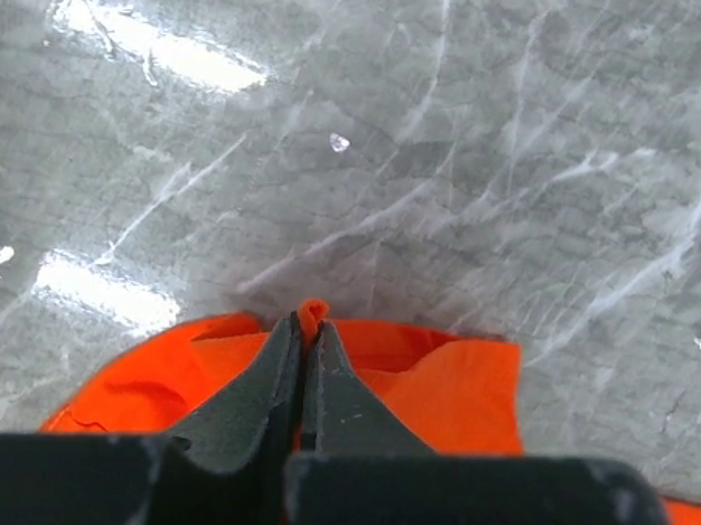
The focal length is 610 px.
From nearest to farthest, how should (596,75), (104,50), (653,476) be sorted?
1. (104,50)
2. (596,75)
3. (653,476)

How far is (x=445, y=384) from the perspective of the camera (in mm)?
238

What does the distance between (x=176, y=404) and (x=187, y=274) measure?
50mm

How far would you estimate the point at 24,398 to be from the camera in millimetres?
228

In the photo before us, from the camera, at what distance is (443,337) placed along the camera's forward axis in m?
0.24

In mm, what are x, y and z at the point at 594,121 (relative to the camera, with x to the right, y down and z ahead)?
(93, -54, 233)

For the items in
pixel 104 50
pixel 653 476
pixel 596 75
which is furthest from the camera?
pixel 653 476

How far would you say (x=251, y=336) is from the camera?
0.23 m

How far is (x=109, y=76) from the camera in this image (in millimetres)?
206

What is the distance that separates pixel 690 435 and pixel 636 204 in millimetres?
111

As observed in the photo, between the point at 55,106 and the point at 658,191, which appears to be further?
the point at 658,191

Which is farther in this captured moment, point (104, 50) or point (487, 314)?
point (487, 314)

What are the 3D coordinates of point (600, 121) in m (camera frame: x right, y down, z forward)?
(0.095, -0.054, 0.233)

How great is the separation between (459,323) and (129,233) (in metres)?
0.13

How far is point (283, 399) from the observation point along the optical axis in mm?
95

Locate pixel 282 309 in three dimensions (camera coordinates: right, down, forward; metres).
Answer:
(-0.026, 0.018, 0.233)

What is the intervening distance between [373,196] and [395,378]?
0.228 feet

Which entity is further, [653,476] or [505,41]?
[653,476]

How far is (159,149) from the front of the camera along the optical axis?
21.4 cm

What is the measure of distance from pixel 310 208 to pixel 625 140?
12.5 cm

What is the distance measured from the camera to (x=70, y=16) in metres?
0.20

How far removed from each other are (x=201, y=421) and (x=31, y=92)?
16.9 centimetres

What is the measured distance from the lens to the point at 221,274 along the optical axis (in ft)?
0.74
